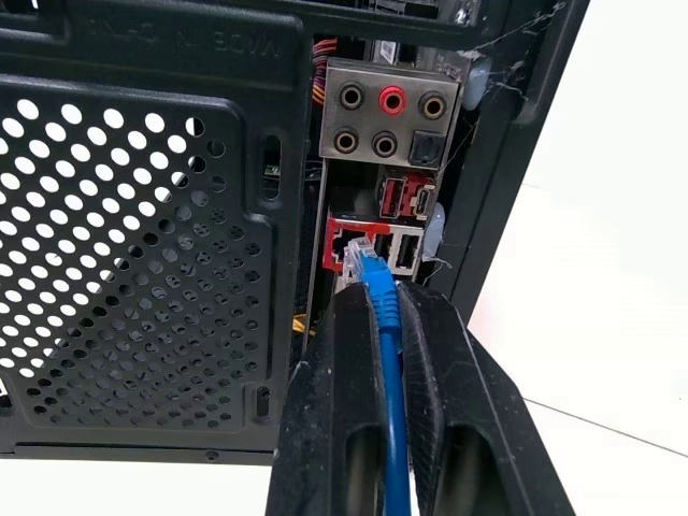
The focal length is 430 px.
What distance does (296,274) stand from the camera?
0.496 ft

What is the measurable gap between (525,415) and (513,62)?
98 millimetres

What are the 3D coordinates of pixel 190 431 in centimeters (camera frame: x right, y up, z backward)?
(-6.8, -8.0, -19.4)

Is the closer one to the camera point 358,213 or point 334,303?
point 334,303

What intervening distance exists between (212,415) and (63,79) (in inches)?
5.62

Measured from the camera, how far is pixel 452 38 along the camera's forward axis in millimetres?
113

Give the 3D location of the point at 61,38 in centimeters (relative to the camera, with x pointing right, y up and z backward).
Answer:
(-7.0, 5.6, -10.5)

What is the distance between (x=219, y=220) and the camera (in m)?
0.14

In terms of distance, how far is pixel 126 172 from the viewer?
0.414ft

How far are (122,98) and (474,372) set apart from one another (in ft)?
0.37

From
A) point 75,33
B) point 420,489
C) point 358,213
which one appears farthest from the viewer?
point 358,213

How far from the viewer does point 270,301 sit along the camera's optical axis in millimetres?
157

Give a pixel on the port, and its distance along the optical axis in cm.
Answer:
(340, 244), 14.3 cm

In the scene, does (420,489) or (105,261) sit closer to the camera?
(420,489)

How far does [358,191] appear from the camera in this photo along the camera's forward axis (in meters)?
0.15

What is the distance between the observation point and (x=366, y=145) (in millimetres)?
130

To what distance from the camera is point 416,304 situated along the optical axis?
0.08 meters

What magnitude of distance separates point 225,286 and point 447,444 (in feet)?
0.35

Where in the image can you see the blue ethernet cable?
(378, 288)
